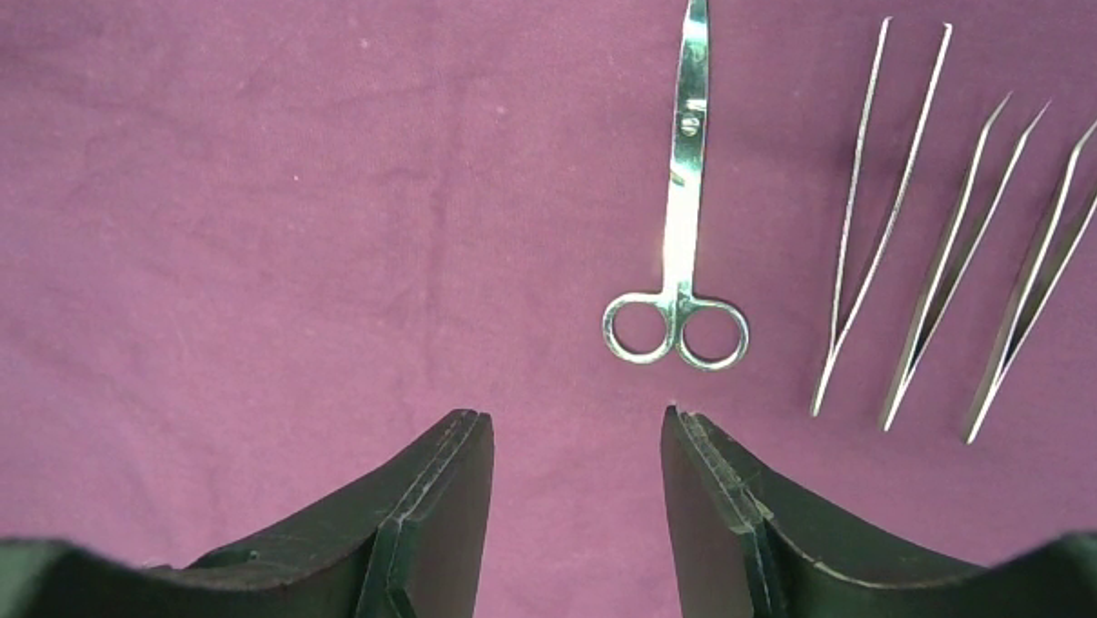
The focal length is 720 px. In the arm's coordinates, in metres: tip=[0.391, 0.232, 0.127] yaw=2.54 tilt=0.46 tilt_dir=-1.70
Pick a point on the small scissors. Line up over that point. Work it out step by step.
Small scissors: pixel (676, 302)
Going straight down, the gripper lands at: (641, 238)
Error right in the picture ≈ 0.013 m
Error up in the picture ≈ -0.023 m
Picture right, in the arm's axes = (cos(yaw), sin(yaw)) = (cos(2.54), sin(2.54)) = (-0.824, 0.566)
Picture up, in the arm's axes = (-sin(yaw), cos(yaw)) = (-0.566, -0.824)
Move = error right × picture right + error up × picture up = 0.013 × (-0.824, 0.566) + (-0.023) × (-0.566, -0.824) = (0.002, 0.026) m
New position = tip + move = (0.391, 0.232) + (0.002, 0.026) = (0.393, 0.258) m
Distance to move = √(0.002² + 0.026²) = 0.026 m
Lined up before the move (within 0.02 m)? 0.026 ≥ 0.02, so no
